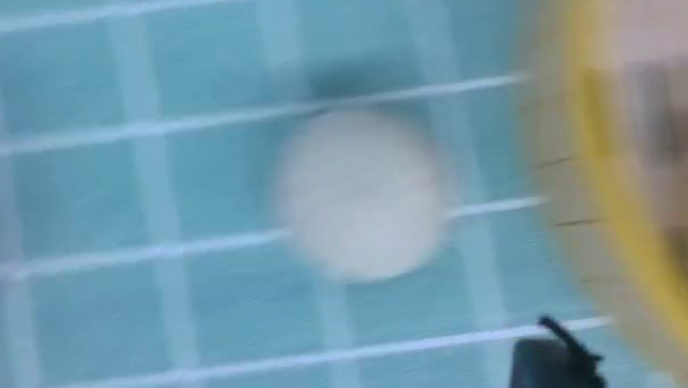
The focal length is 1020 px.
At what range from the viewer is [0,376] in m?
0.315

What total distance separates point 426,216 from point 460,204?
0.028 m

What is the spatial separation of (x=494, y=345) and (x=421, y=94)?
82 mm

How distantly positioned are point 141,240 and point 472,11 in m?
0.129

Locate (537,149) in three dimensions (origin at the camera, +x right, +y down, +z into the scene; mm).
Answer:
(59, -14, 315)

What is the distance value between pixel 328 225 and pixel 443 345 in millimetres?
64

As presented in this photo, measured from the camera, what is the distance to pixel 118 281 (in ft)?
1.044

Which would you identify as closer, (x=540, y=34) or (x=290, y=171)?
(x=290, y=171)

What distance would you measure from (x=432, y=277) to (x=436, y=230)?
23 mm

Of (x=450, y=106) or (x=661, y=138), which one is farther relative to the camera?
(x=450, y=106)

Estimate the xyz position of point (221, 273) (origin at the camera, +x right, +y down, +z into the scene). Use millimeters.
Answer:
(-38, 25, 320)

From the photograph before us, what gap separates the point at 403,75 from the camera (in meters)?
0.327

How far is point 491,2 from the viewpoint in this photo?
0.330 m

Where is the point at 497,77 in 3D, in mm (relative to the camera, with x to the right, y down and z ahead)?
(49, -37, 328)

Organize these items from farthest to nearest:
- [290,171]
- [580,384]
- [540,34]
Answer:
[540,34], [290,171], [580,384]

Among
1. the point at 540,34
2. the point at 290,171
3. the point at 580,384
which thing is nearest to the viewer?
the point at 580,384

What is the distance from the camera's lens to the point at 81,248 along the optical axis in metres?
0.318

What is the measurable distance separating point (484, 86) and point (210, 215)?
3.80 inches

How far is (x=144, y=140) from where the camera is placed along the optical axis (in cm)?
32.2

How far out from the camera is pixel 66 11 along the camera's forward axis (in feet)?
1.061

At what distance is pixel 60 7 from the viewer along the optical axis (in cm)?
32.3

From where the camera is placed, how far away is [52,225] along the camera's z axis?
31.8cm
